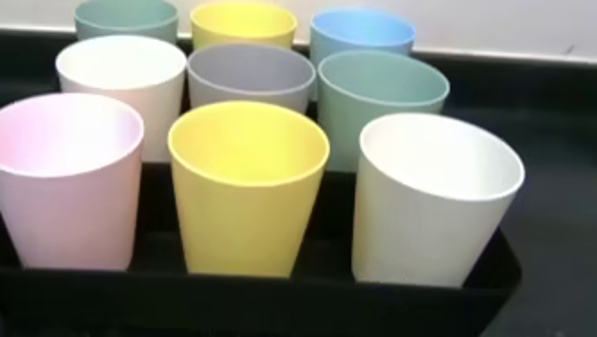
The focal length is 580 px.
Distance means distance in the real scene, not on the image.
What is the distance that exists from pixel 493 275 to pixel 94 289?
19.8cm

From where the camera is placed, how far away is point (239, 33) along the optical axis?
1.509ft

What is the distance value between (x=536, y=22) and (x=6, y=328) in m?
0.47

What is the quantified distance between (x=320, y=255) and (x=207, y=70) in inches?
5.48

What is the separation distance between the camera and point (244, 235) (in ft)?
0.87

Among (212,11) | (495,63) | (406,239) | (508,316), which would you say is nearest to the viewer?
(406,239)

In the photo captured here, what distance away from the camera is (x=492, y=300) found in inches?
11.05

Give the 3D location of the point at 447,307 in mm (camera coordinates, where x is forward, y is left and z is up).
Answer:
(283, -69, -66)

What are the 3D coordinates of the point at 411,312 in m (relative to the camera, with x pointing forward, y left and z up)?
(0.284, -0.053, -0.069)

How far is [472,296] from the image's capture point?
0.28 m

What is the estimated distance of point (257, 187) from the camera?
0.25m

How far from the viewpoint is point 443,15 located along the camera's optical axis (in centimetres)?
51.3

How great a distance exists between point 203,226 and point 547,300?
19.9 cm

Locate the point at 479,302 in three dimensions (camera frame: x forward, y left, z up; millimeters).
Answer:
(281, -83, -62)

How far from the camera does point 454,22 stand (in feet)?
1.70

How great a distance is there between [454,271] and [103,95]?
0.20 m

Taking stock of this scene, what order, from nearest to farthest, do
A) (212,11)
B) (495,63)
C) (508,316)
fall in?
(508,316) → (212,11) → (495,63)

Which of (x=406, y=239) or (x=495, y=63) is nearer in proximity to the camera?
(x=406, y=239)

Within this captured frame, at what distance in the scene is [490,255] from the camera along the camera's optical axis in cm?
31.3

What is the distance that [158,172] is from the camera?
33.1 centimetres

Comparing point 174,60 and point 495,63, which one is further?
point 495,63

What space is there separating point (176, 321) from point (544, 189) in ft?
0.97

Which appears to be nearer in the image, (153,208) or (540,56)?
(153,208)
